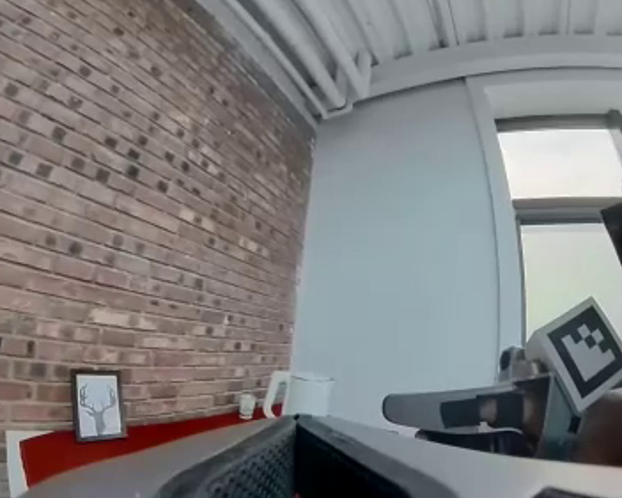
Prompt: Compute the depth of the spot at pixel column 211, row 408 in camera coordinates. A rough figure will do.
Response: 92 cm

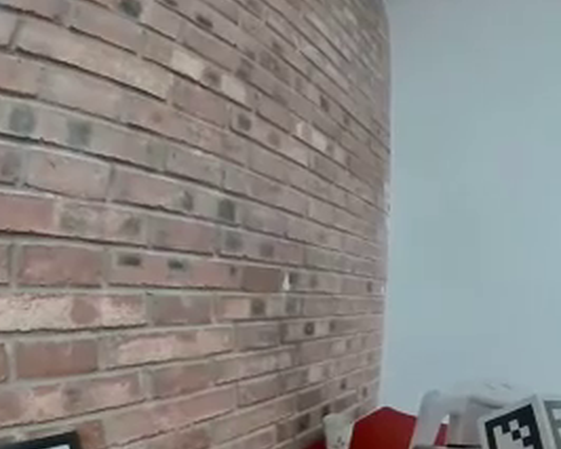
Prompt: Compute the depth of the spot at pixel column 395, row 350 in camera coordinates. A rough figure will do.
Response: 98 cm

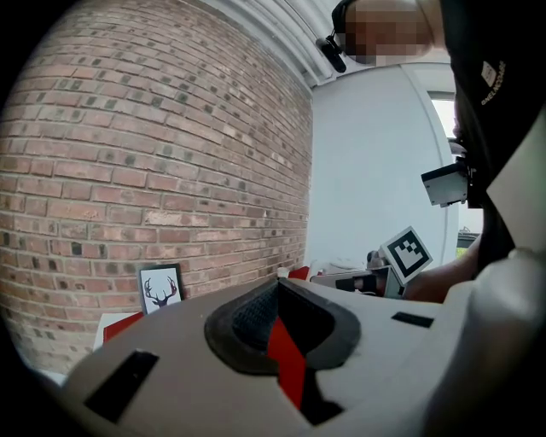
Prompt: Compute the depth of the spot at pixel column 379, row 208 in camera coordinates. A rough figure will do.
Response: 79 cm

